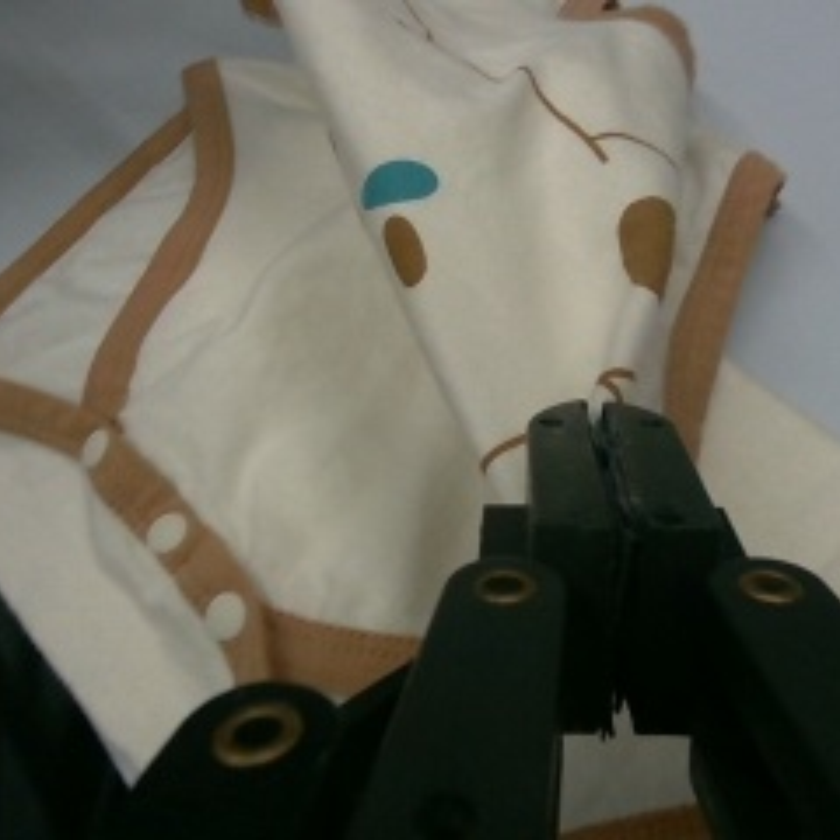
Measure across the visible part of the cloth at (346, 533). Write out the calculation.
Physical size ~ 17.0 cm
Edges: (81, 699), (738, 290)
Size in pixels = sqrt((738 - 81)**2 + (699 - 290)**2) = 774 px
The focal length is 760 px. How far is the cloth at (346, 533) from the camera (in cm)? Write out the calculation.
Distance from the camera = focal length * physical size / size in pixels = 760 * 17.0 / 774 = 16.7 cm
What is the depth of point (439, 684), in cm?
5.7
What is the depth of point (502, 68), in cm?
19.0
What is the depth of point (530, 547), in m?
0.078
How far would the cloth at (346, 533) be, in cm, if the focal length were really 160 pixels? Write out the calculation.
Distance from the camera = focal length * physical size / size in pixels = 160 * 17.0 / 774 = 3.5 cm
